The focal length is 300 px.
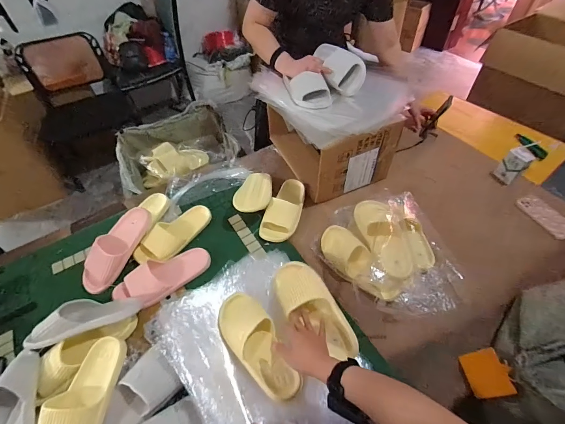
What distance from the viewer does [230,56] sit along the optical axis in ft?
6.95

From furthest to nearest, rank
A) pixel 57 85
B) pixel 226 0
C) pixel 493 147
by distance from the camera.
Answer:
pixel 226 0, pixel 57 85, pixel 493 147

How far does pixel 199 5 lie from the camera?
6.674ft

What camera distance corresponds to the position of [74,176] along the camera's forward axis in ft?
6.05

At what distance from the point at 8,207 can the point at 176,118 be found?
1228mm

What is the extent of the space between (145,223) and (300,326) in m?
0.52

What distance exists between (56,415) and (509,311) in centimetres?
97.9

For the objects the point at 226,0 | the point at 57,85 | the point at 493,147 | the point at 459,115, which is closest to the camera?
the point at 493,147

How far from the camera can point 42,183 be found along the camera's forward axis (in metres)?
1.77

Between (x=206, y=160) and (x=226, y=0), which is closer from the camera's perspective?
(x=206, y=160)

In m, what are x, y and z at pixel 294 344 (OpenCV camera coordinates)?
(0.024, 0.263, 0.593)

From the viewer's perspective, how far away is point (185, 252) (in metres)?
0.84

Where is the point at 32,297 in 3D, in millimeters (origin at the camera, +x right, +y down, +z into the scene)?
(-676, 233, 813)

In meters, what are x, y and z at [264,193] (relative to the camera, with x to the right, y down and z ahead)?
(-0.056, -0.056, 0.918)

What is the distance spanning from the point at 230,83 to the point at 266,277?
1.83 m

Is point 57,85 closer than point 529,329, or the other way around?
point 529,329

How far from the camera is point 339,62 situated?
86.6 cm

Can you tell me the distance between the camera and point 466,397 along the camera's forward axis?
0.64 meters

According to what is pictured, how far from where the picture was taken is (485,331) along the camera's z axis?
0.75m

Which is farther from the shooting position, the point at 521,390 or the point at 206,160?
the point at 206,160

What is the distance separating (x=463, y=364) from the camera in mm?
654

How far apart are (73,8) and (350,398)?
2336 millimetres

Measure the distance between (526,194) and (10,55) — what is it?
250.6 cm
